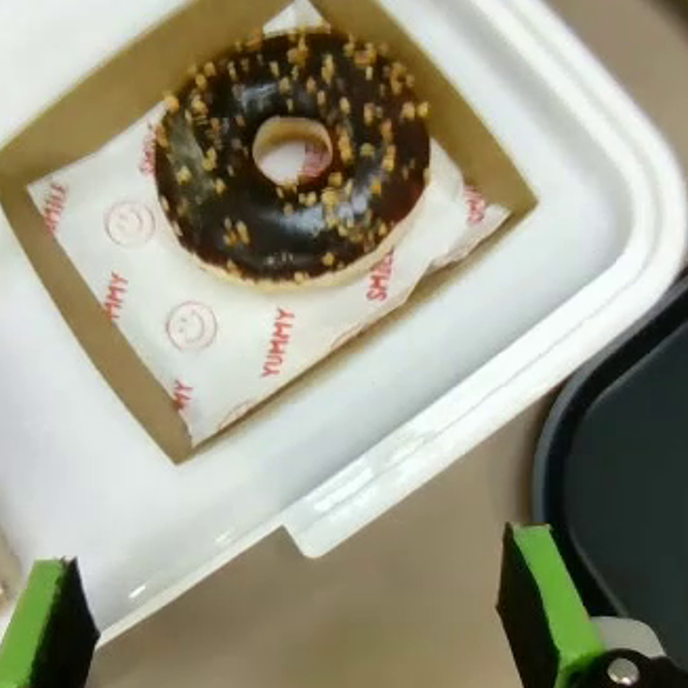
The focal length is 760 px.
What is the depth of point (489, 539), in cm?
24.7
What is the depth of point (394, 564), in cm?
25.2
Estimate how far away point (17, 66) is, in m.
0.30
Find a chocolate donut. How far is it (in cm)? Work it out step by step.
Location: (318, 83)
Endpoints: (154, 156), (428, 156)
Span in pixels = 428 − 154 = 274 px
Actual span ≈ 9.0 cm
Distance = focal length × actual span / span in pixels = 760 × 9.0 / 274 = 25.0 cm
